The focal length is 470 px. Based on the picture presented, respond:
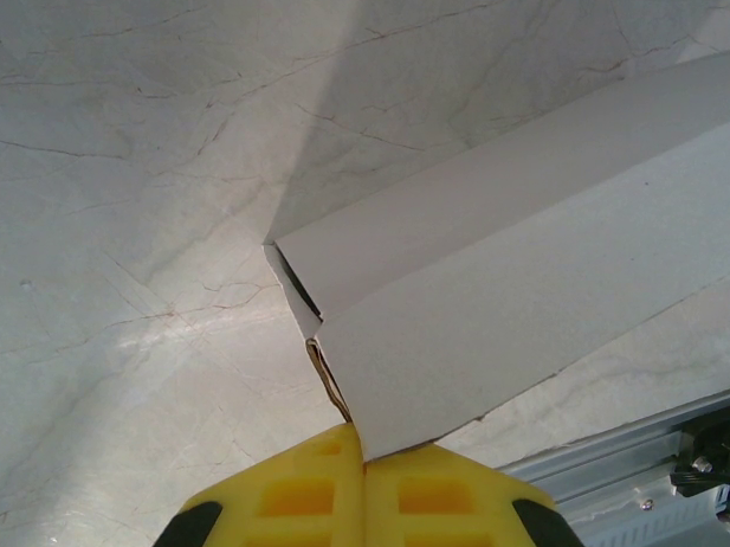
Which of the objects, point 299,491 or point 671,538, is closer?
point 299,491

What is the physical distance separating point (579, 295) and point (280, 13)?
155mm

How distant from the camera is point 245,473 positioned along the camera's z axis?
0.071 meters

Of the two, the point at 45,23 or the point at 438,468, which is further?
the point at 45,23

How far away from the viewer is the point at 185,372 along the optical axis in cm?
21.1

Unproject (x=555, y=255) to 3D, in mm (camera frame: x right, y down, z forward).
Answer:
(38, -4, 94)

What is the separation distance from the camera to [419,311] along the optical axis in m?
0.089

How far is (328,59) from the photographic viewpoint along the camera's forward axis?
0.188 metres

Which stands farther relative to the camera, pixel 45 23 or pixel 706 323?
pixel 706 323

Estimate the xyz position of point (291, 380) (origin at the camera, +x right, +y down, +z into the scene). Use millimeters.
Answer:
(-36, 53, 230)

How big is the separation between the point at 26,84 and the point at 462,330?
172 mm

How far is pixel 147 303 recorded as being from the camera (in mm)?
196

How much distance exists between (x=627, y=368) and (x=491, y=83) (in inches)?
8.42

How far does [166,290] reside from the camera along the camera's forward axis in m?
0.197

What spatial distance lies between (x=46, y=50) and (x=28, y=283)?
86 millimetres

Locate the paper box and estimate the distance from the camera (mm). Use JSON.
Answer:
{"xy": [510, 308], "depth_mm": 89}

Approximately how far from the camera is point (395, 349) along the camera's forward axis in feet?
0.277

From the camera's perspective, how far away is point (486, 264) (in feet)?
0.307
